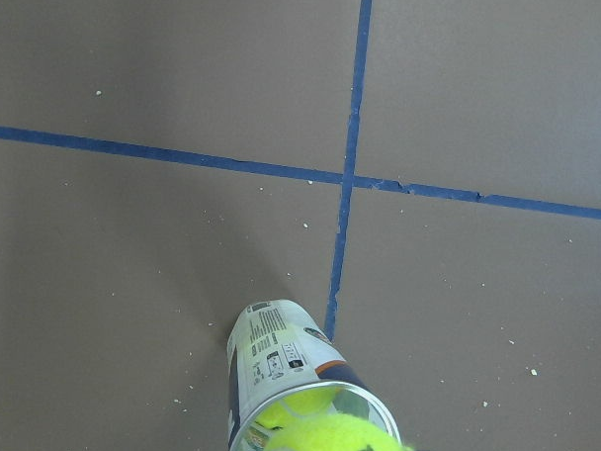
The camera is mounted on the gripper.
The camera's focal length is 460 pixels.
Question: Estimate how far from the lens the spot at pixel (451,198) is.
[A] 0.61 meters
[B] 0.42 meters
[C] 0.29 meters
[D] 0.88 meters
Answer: [B] 0.42 meters

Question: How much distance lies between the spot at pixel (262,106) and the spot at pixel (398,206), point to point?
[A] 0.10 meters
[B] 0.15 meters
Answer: [B] 0.15 meters

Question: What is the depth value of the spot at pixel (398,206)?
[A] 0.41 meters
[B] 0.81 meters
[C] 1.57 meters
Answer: [A] 0.41 meters

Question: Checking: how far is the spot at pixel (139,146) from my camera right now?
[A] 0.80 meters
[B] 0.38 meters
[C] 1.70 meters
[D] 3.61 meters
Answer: [B] 0.38 meters

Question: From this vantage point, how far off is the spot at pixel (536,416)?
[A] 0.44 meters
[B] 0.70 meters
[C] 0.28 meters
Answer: [A] 0.44 meters

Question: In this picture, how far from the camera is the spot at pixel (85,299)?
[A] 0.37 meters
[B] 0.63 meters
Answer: [A] 0.37 meters

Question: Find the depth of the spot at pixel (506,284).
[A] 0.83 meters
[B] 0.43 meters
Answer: [B] 0.43 meters

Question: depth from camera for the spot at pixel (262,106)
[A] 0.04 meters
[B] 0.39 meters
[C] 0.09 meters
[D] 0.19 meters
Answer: [B] 0.39 meters

